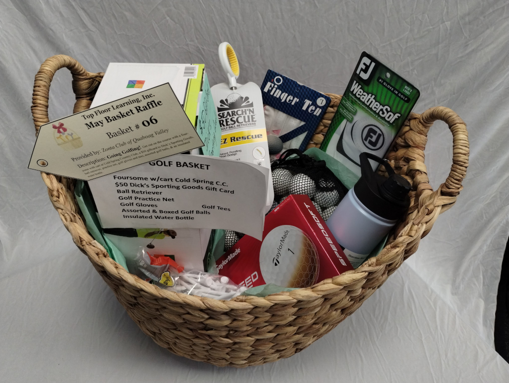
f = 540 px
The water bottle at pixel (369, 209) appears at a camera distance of 0.664 m.
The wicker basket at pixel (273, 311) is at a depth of 0.593 m.
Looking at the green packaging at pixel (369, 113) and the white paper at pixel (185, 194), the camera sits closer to the white paper.
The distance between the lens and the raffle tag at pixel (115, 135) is 0.585 m.
